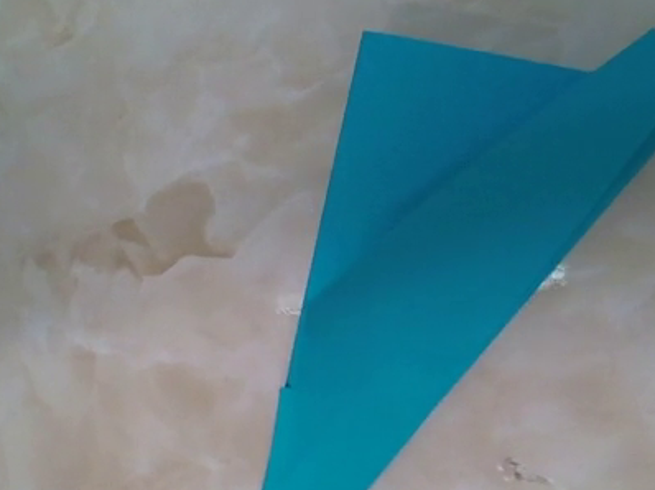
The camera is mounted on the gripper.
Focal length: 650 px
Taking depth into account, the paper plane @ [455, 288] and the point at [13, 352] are 16.2 cm apart.
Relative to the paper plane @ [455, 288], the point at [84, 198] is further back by 4.8 cm.
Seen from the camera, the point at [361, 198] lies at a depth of 18.5 cm.
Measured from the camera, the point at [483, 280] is 17.2 cm away.
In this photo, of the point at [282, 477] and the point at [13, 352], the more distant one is the point at [13, 352].
